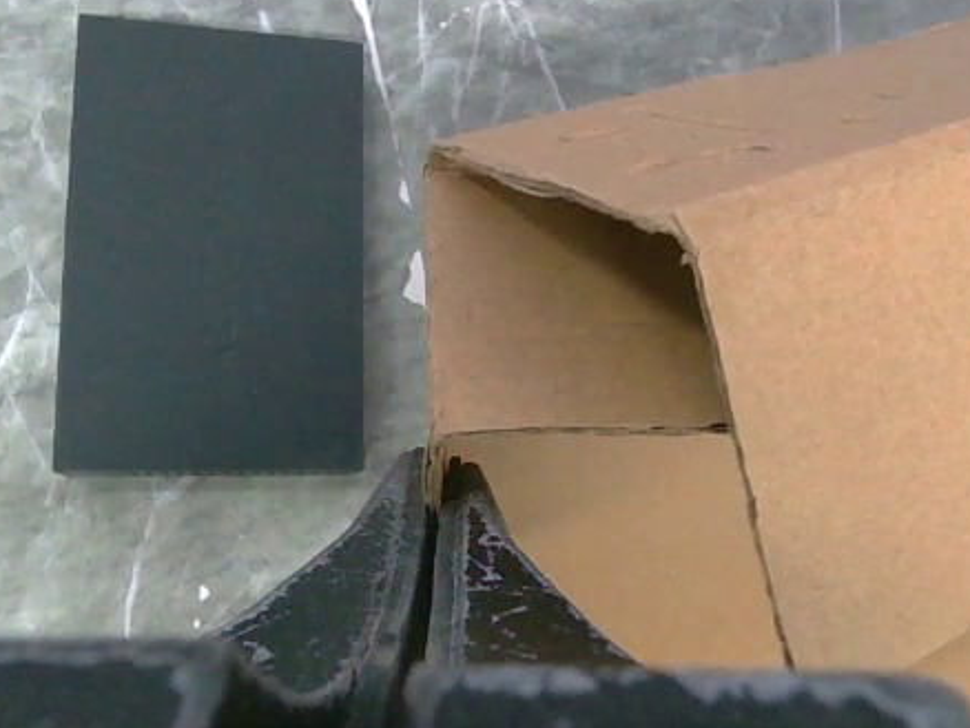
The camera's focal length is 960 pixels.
the black rectangle near (209,348) approach depth from the gripper tips (centimeters):
12.5
the black rectangle near (209,348) left/right from fingers (centimeters; use signs: + is right):
-8.8
the box near (926,319) lateral offset from jaws (centimeters; count right as positive):
5.9
